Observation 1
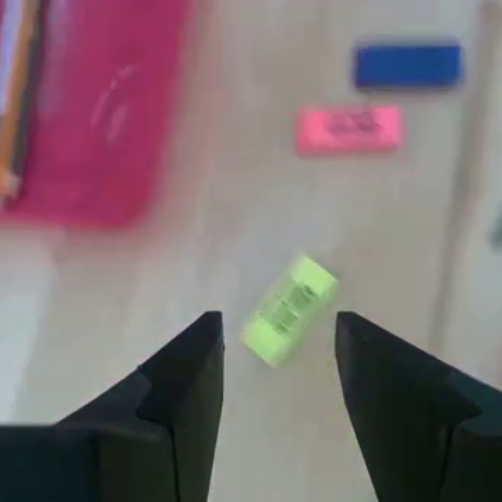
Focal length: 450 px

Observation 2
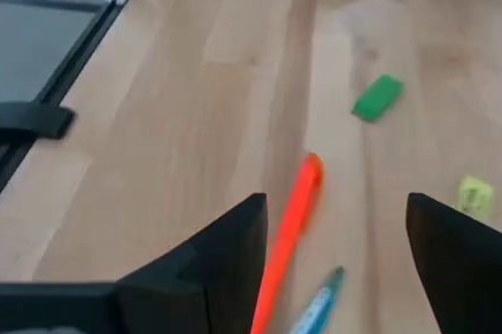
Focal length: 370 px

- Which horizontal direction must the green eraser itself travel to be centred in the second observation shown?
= left
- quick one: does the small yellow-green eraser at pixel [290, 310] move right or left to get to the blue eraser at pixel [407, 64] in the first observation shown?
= right
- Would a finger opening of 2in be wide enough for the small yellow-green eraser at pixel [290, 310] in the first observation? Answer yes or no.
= Yes
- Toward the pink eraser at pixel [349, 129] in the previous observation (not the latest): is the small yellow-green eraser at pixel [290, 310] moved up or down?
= up
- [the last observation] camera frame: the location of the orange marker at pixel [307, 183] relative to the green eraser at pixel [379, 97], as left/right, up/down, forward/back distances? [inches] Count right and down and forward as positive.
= (-2.3, 2.4, -2.3)
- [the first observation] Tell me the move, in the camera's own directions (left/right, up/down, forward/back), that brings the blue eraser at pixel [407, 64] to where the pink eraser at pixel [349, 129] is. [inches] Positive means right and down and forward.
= (-1.1, 1.2, 0.0)
